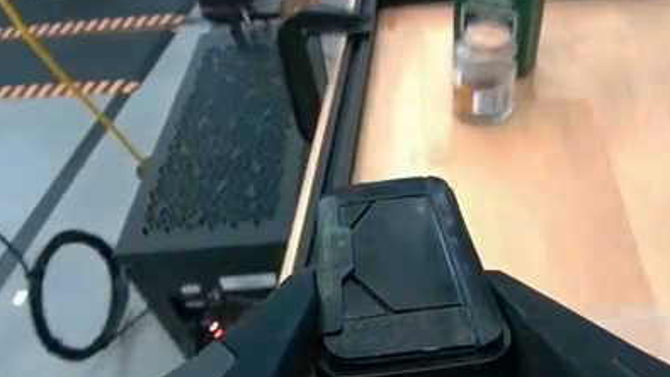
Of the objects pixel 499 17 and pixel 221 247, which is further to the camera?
pixel 221 247

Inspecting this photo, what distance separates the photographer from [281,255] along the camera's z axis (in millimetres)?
713

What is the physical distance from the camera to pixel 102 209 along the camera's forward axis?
1662 millimetres

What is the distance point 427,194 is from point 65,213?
1.771 m

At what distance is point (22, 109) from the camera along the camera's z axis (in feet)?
7.074

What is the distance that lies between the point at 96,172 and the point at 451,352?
1894 mm

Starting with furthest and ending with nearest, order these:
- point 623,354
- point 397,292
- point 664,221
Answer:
point 664,221, point 397,292, point 623,354

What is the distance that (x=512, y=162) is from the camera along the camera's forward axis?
34.1 centimetres

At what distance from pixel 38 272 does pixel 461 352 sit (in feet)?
3.847

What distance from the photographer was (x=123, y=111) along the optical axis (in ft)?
6.633

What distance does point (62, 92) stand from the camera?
2.197 metres

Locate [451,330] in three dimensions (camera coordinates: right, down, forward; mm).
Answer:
(18, 22, 83)

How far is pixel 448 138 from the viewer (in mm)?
366

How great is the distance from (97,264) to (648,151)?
4.560ft

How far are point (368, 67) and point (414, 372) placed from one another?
1.201 ft

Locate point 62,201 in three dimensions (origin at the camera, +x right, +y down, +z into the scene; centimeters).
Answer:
(-84.0, 4.0, 171.9)

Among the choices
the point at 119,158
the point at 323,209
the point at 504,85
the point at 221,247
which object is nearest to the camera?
the point at 323,209

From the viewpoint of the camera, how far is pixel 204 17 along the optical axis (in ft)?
8.010

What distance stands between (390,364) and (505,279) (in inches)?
1.16

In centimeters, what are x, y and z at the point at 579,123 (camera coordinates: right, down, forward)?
(16.1, -4.3, 35.9)

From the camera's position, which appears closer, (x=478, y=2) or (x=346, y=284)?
(x=346, y=284)

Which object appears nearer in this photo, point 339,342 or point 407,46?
point 339,342

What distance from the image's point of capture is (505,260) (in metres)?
0.286
